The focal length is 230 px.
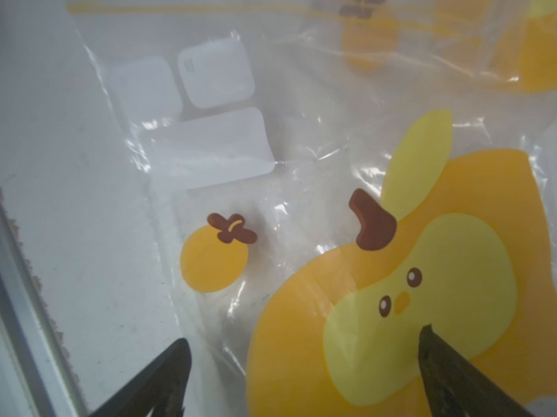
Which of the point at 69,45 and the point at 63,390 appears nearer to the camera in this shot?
the point at 63,390

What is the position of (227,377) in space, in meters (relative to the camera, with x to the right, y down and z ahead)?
(-0.026, 0.079, 0.115)

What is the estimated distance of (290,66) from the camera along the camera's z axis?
0.118 metres

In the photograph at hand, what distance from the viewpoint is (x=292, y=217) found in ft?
0.376

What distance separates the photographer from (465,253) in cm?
11.4

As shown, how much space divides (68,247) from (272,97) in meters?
0.129

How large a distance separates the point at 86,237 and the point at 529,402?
9.16 inches

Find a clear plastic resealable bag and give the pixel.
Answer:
(299, 202)

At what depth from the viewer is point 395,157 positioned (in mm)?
113

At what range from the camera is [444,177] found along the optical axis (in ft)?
0.376

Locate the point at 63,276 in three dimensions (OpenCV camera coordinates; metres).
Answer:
(-0.112, 0.033, 0.123)

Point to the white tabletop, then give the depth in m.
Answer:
[46,144], 0.132 m

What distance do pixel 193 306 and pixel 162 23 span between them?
142mm

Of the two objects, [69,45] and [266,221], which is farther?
[69,45]

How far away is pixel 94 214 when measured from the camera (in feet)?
0.411

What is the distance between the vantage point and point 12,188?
0.130 metres

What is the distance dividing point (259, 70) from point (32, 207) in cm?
13.8

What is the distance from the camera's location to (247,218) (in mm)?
116
